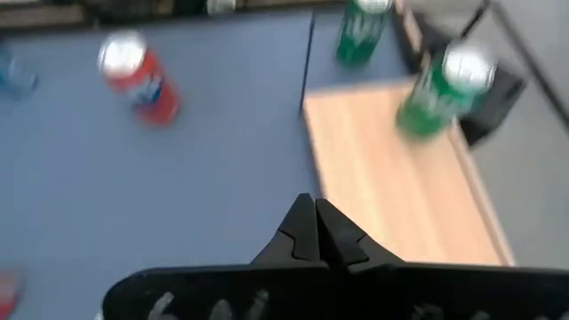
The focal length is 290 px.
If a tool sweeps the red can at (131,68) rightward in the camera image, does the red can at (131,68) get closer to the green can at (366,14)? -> yes
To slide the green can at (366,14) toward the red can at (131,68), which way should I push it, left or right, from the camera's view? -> left
